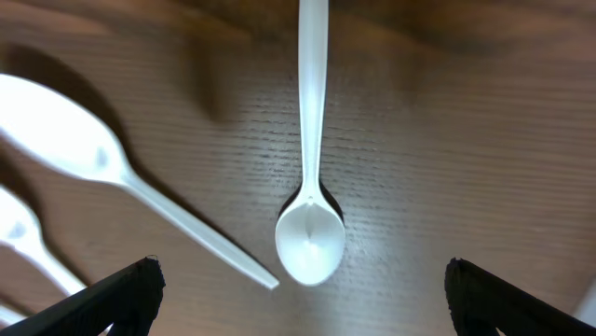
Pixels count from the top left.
Q: How far left/right must the TCP travel to sit in line with the spoon at <309, 229>? [mm] Roughly is fine.
A: 6 mm to the right
Q: How far in front of the end effector tip, along its axis, is the spoon at <309, 229>? [mm] Roughly is fine.
A: 55 mm
